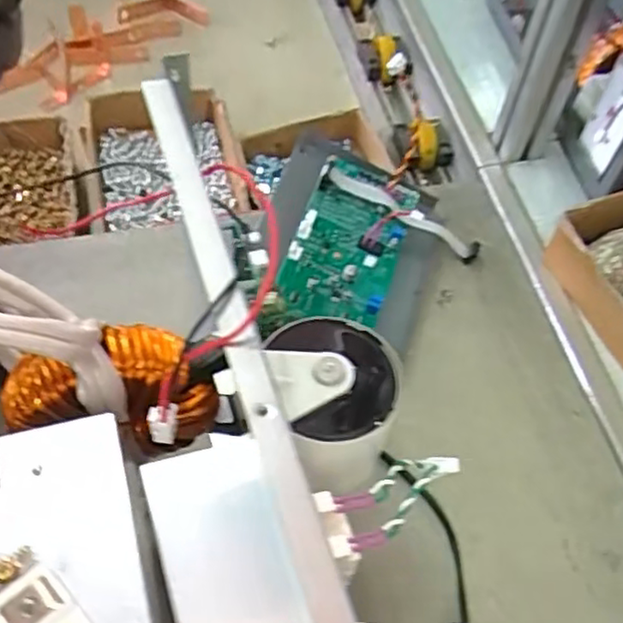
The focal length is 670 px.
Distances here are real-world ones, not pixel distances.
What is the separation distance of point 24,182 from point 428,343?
44.9cm

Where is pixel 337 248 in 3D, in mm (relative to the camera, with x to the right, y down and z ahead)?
(21, -48, 586)

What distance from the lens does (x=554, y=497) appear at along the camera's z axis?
0.486 m

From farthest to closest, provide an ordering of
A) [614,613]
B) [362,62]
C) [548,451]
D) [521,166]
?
[362,62] > [521,166] > [548,451] > [614,613]

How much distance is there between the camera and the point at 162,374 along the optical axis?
35.1 cm

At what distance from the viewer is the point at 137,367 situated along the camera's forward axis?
0.347 meters

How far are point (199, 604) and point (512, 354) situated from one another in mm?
371

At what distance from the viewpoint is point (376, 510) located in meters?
0.317

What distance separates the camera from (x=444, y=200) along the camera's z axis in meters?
0.667

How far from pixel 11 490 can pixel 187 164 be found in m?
0.170

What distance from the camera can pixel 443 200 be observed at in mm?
662

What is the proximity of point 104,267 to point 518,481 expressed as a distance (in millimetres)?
398

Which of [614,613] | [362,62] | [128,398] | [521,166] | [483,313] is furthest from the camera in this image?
[362,62]

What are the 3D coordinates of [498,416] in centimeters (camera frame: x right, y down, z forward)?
(14.5, 8.4, 51.5)

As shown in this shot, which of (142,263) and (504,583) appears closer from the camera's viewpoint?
(504,583)

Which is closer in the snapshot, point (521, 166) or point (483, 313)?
point (483, 313)

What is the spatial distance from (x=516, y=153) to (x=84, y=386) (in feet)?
1.741

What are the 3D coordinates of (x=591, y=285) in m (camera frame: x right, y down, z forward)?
(0.228, -0.016, 0.567)

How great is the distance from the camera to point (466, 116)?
734 mm

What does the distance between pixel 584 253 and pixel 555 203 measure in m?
0.171

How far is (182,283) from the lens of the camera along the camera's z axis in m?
0.605

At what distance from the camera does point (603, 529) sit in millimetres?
474

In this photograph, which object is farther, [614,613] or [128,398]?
[614,613]
